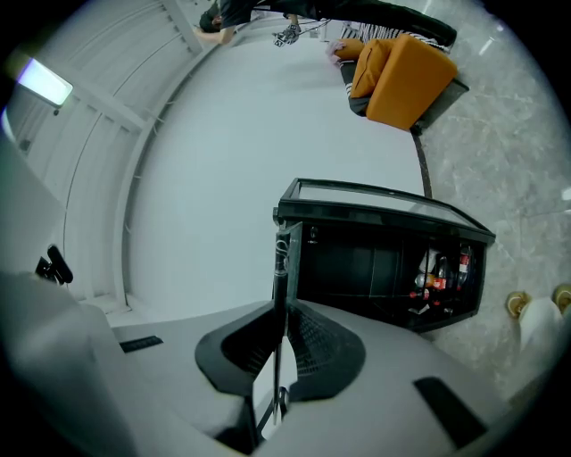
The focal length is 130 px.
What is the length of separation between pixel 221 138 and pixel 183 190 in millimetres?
499

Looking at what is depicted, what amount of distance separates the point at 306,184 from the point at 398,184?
0.659 metres

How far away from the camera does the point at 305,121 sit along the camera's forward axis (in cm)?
80.3

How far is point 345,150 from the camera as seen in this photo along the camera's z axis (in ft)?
2.486

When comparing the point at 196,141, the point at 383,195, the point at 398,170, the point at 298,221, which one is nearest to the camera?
the point at 298,221

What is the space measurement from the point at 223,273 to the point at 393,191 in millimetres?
1046

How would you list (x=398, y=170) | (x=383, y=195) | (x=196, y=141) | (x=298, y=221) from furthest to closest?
(x=196, y=141), (x=398, y=170), (x=383, y=195), (x=298, y=221)

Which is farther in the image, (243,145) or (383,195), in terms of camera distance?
(243,145)

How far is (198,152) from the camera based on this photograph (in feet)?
2.908

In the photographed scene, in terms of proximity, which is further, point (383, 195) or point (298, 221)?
point (383, 195)

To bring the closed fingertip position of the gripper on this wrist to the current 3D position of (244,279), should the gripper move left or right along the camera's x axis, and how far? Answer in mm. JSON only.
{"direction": "left", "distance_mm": 238}

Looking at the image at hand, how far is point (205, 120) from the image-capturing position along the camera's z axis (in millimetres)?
914

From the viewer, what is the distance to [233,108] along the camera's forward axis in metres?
0.889

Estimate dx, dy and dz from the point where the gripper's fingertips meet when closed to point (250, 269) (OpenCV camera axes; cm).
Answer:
(-20.2, 18.1, 66.6)

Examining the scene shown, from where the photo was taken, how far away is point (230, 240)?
799mm

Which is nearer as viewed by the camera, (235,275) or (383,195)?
(383,195)

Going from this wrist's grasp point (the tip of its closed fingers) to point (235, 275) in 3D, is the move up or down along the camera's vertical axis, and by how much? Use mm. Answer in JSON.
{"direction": "down", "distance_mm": 228}

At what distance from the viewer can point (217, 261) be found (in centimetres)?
79.9

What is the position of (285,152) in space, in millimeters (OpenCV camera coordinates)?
(-1, -506, 803)

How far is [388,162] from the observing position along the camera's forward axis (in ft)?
2.359

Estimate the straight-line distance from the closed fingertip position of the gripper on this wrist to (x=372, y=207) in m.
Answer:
0.316

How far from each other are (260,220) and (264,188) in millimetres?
196

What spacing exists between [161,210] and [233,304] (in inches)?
38.24

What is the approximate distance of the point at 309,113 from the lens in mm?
805

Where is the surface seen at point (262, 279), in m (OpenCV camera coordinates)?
(-0.133, 0.295, 0.761)

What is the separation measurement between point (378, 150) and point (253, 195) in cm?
89.8

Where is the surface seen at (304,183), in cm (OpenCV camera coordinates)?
(8.9, -21.4, 59.5)
